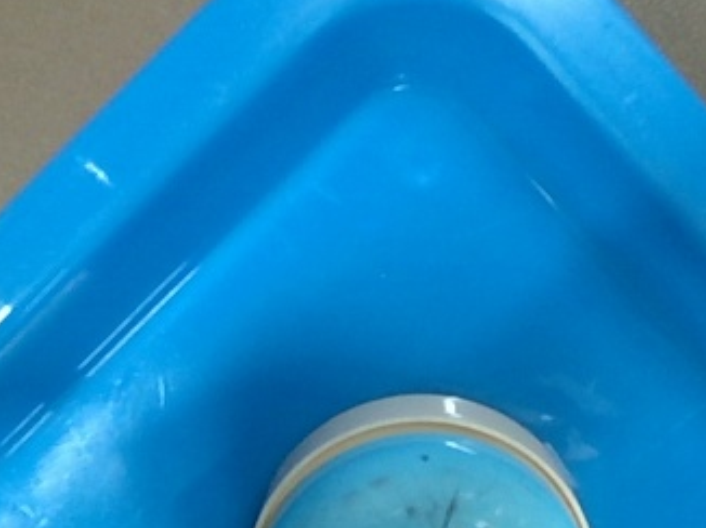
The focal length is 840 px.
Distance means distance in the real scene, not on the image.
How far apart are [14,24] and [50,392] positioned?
6.8 centimetres

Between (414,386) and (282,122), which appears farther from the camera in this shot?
(414,386)

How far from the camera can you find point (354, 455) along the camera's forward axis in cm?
14.3

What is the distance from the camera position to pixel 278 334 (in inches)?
6.29

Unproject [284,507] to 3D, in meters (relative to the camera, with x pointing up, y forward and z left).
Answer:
(-0.042, 0.145, 0.012)

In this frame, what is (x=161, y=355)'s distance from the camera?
161 millimetres

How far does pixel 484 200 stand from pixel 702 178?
42 mm

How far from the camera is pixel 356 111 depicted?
15.1cm

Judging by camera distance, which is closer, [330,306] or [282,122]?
[282,122]

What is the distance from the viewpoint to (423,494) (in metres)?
0.13

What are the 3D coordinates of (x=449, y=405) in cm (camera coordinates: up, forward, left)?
(-2.6, 15.4, -1.8)

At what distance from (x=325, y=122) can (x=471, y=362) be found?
2.05 inches

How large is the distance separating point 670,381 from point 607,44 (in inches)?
2.70

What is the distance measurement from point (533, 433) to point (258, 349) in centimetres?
5.5

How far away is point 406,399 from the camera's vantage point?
158 millimetres

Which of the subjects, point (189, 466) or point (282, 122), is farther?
point (189, 466)

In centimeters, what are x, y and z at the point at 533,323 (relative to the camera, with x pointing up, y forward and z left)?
(-1.1, 15.6, -3.4)

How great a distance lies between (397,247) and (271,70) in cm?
4.5

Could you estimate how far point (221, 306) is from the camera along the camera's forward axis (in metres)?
0.16

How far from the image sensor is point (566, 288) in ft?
0.51

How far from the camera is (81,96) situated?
0.520ft
